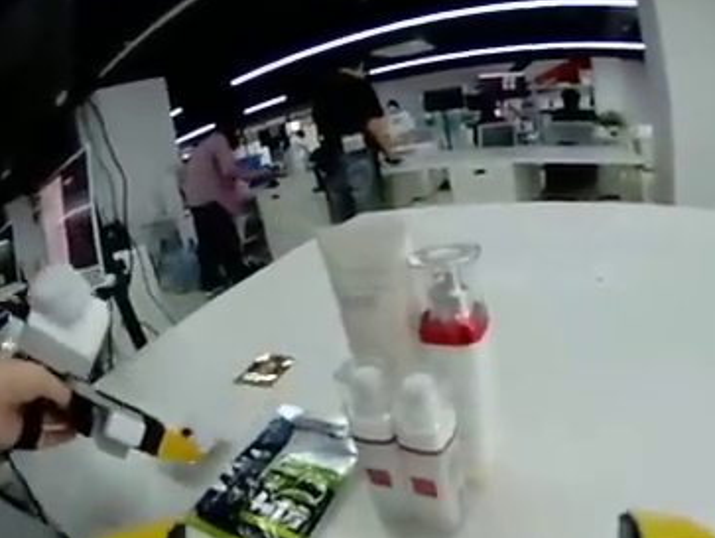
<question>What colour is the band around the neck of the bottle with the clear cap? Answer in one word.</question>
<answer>Red</answer>
<question>Distance, the spot at x=369, y=294 to point x=601, y=52 in centimetres?</question>
<answer>574 cm</answer>
<question>Quick one: point x=264, y=245 nearer the lens than the spot at x=369, y=294?</question>
<answer>no</answer>
<question>Which is nearer to the camera, would you say: the spot at x=452, y=351 or point x=195, y=284?</question>
<answer>the spot at x=452, y=351</answer>
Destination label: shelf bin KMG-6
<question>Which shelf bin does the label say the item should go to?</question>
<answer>Shelf bin KMG-6</answer>
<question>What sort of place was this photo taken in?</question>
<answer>An open-plan office or workspace</answer>
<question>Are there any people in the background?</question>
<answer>Yes, there are people in the background.</answer>
